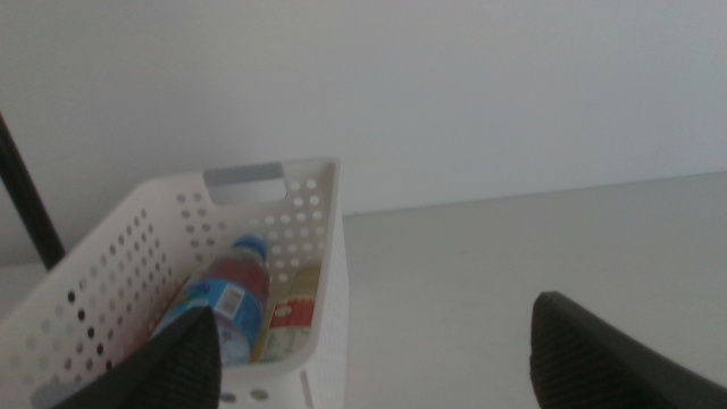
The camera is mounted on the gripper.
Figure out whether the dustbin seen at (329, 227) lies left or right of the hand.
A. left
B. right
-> A
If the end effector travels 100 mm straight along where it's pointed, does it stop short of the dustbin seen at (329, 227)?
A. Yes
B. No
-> A
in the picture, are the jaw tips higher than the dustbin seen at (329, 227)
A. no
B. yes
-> A
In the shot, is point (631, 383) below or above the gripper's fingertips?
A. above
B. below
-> B
